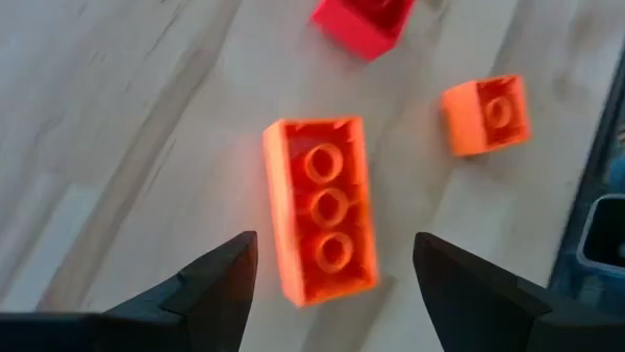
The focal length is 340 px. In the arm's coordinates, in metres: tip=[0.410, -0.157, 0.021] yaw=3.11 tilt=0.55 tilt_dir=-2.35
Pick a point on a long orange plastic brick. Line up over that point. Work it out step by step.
Long orange plastic brick: pixel (315, 147)
Going straight down, the gripper lands at: (338, 248)
Offset right in the picture ≈ -0.007 m
Offset up in the picture ≈ 0.034 m
Picture right, in the arm's axes = (cos(yaw), sin(yaw)) = (cos(3.11), sin(3.11)) = (-1.000, 0.032)
Picture up, in the arm's axes = (-sin(yaw), cos(yaw)) = (-0.032, -1.000)
Move = offset right * picture right + offset up * picture up = -0.007 * (-1.000, 0.032) + 0.034 * (-0.032, -1.000) = (0.006, -0.034) m
Goal = tip + move = (0.410, -0.157) + (0.006, -0.034) = (0.416, -0.191) m
Length of the move = sqrt(0.006^2 + (-0.034)^2) = 0.035 m
Lined up before moving (within 0.02 m)? 0.035 >= 0.02, so no
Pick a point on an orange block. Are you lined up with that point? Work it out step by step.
Orange block: pixel (483, 104)
Going straight down, the gripper lands at: (338, 248)
Offset right in the picture ≈ 0.069 m
Offset up in the picture ≈ 0.056 m
Picture right, in the arm's axes = (cos(yaw), sin(yaw)) = (cos(3.11), sin(3.11)) = (-1.000, 0.032)
Picture up, in the arm's axes = (-sin(yaw), cos(yaw)) = (-0.032, -1.000)
Move = offset right * picture right + offset up * picture up = 0.069 * (-1.000, 0.032) + 0.056 * (-0.032, -1.000) = (-0.071, -0.054) m
Goal = tip + move = (0.410, -0.157) + (-0.071, -0.054) = (0.339, -0.211) m
Length of the move = sqrt((-0.071)^2 + (-0.054)^2) = 0.089 m
Lined up (within 0.02 m)? 0.089 >= 0.02, so no
